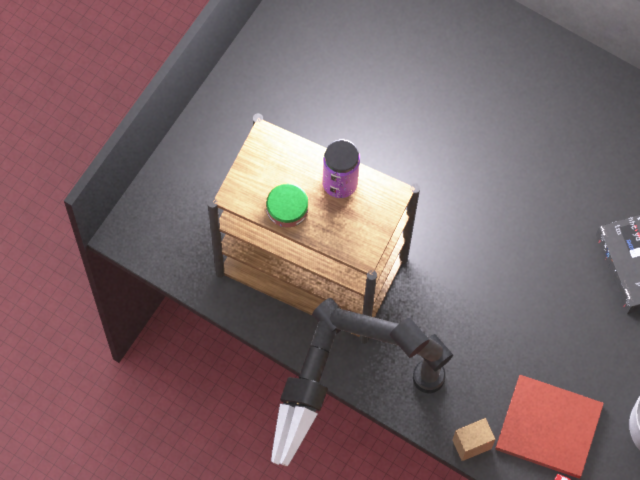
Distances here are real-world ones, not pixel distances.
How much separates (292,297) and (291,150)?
1.463ft

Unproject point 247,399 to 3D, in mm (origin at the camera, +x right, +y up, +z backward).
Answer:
(-194, -426, -4931)

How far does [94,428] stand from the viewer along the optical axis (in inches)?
192.81

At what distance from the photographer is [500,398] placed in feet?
13.190

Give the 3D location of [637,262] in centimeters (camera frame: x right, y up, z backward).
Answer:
(70.1, -5.0, -407.9)

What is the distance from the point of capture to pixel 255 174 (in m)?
3.738

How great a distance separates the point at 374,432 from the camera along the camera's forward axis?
4905mm

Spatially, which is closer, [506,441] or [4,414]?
[506,441]

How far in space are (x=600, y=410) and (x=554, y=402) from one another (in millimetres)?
100

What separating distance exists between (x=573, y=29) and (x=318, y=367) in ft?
3.771

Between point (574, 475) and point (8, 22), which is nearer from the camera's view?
point (574, 475)

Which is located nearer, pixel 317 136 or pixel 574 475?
pixel 574 475

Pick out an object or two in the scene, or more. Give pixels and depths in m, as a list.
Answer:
- jar (341, 168): 3.592 m
- can (287, 205): 3.678 m

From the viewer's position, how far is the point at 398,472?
191.63 inches

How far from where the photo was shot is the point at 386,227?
3702 mm

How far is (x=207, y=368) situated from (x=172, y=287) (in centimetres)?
89.4

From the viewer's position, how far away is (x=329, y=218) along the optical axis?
3.707 meters

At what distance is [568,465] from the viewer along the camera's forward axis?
3948mm
